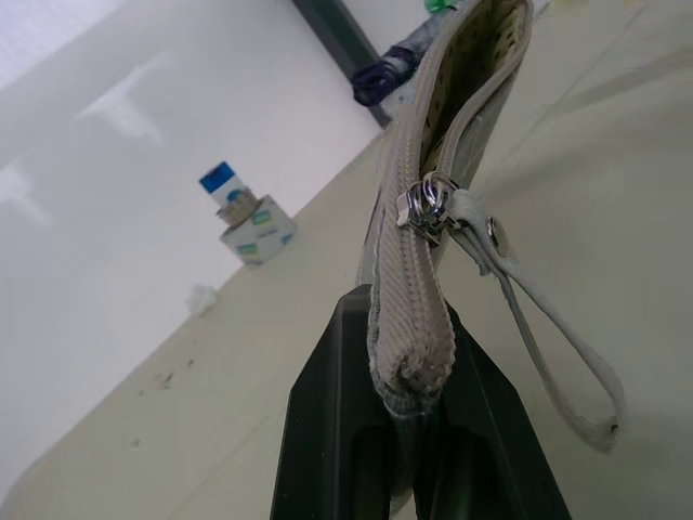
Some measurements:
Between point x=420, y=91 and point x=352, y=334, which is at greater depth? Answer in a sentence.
Point x=420, y=91 sits farther back.
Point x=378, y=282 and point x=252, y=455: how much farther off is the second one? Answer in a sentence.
Point x=252, y=455 is 7.5 in farther back.
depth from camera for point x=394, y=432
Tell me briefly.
2.4 in, roughly.
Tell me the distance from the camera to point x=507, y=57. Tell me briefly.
About 4.4 in.
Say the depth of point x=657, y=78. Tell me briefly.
10.9 in, roughly.
